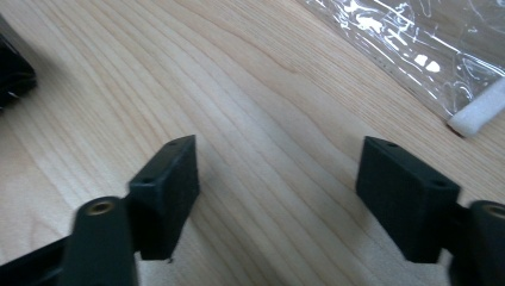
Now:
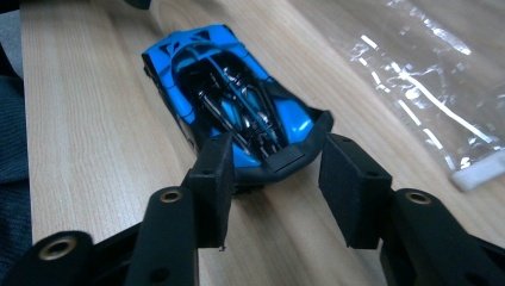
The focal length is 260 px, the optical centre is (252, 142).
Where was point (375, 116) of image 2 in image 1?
[131, 31]
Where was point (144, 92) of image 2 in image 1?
out of view
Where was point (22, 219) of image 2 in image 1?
out of view
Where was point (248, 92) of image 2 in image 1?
out of view
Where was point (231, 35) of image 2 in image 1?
out of view
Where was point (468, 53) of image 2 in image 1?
out of view
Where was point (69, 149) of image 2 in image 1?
out of view
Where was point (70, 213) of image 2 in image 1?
out of view
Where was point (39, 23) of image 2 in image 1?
out of view
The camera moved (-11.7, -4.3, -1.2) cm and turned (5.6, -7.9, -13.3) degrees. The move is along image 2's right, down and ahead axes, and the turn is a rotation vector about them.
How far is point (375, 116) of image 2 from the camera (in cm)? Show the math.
Match in image 1: (131, 31)
Lens distortion: small
With the camera's turn undone = (131, 31) rotated by (-5.6, 7.9, 13.3) degrees = (199, 45)
Parallax in x = 199 − 375 = -176 px
Pixels from centre = 199 − 252 = -53 px
Depth = (focal length × move right − pixels from centre × move ahead) ÷ parallax = (260 × (-11.7) − (-53) × (-1.2)) ÷ (-176) = (-3042 − 63.6) ÷ (-176) = -3105.6 ÷ (-176) = 17.6 cm
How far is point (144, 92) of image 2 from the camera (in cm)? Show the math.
Match in image 1: out of view, so can't triangulate
Estimated depth ≈ 18.8 cm
